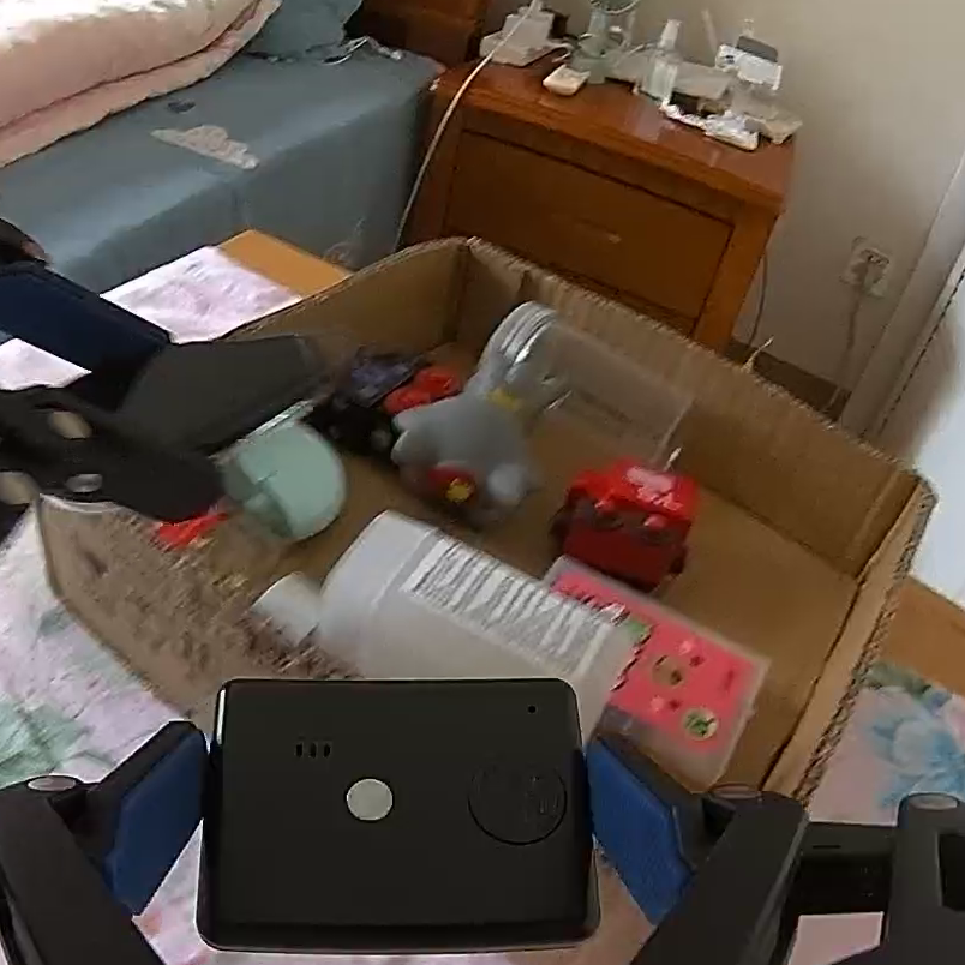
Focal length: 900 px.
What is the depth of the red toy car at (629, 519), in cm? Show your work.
Real size ~ 5.3 cm
Edges: (566, 490), (689, 547)
Size in pixels = sqrt((689 - 566)**2 + (547 - 490)**2) = 136 px
Distance from the camera = focal length * real size / size in pixels = 900 * 5.3 / 136 = 35.1 cm
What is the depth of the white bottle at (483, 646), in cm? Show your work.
Real size ~ 8.4 cm
Edges: (329, 571), (603, 706)
Size in pixels = sqrt((603 - 329)**2 + (706 - 571)**2) = 305 px
Distance from the camera = focal length * real size / size in pixels = 900 * 8.4 / 305 = 24.8 cm
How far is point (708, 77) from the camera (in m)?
1.14
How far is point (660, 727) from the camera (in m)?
0.28
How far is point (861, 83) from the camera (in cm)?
114.0
